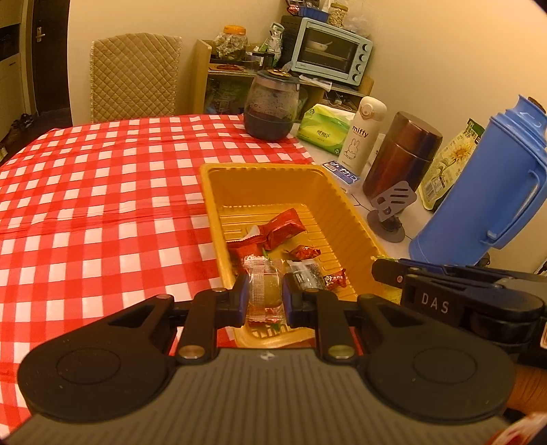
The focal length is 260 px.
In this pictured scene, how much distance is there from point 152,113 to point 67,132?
0.647 metres

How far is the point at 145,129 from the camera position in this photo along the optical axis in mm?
544

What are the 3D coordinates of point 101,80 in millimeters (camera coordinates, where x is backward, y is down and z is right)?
(-845, -607, -737)

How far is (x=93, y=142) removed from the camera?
466 millimetres

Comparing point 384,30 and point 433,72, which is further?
point 384,30

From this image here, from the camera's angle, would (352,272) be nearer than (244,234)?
Yes

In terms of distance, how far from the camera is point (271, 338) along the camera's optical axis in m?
0.202

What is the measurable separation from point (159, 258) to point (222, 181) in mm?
146

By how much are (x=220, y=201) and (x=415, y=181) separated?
381 millimetres

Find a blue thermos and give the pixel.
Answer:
[485, 192]

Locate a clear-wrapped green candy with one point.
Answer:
(265, 291)

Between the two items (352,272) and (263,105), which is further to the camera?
(263,105)

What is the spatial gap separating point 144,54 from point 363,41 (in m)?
1.091

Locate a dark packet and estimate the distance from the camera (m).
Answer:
(306, 272), 0.311 m

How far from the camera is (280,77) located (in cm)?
52.0

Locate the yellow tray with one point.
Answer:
[219, 209]

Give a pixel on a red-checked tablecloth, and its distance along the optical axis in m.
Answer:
(85, 192), 0.357 m

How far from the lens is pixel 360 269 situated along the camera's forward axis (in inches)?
13.03

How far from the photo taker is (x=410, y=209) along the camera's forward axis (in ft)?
1.762

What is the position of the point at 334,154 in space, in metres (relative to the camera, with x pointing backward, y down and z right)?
(-0.643, -0.163, 0.179)

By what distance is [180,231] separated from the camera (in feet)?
1.135

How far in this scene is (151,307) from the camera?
0.086 metres
